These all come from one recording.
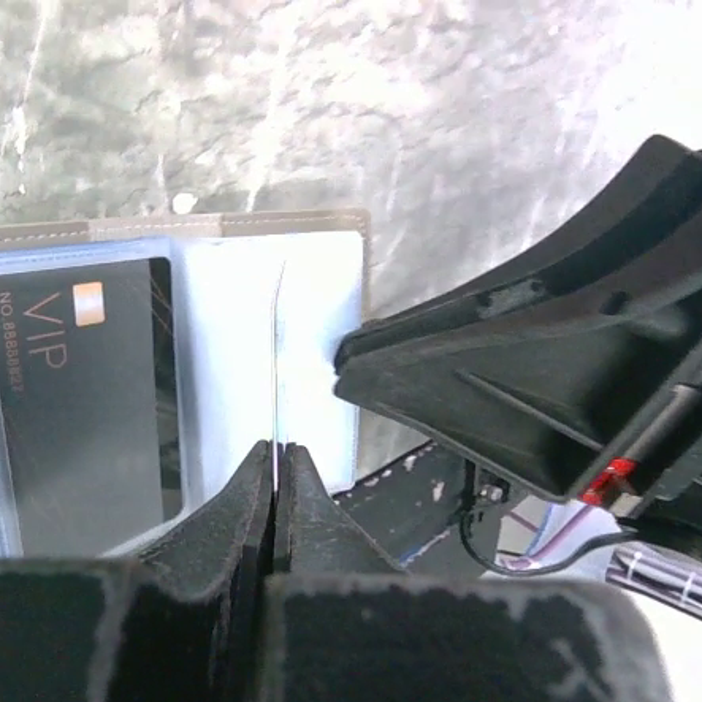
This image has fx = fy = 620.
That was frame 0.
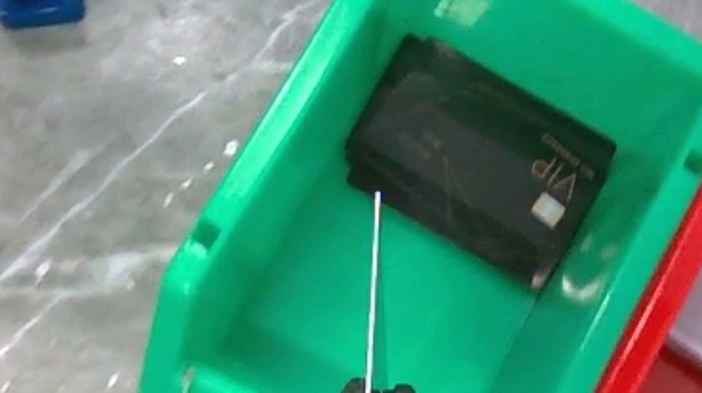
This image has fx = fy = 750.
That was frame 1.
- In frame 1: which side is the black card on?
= right
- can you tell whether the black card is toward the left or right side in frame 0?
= left
